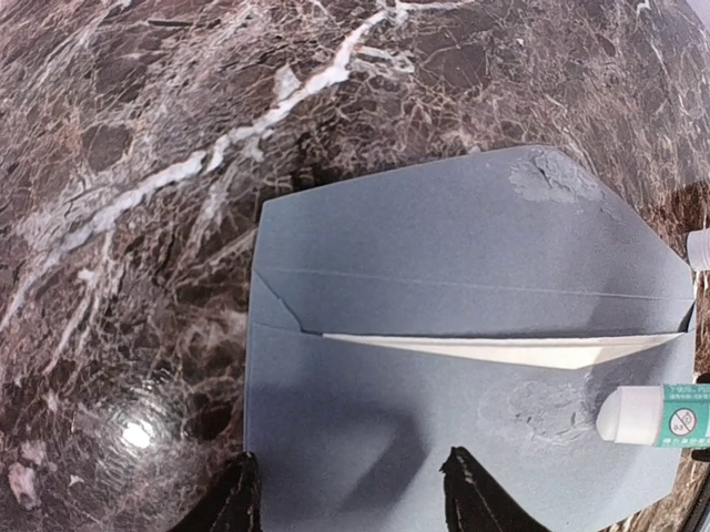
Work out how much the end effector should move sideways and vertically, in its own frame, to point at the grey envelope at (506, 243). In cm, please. Move the gripper 5.1 centimeters right and 4.6 centimeters up.
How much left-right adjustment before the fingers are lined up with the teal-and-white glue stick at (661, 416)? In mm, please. That's 102 millimeters right.
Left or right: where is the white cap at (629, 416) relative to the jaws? right
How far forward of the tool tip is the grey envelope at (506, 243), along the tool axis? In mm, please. 50 millimeters from the fingertips.
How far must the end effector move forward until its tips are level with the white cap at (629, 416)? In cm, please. 0.7 centimeters more.
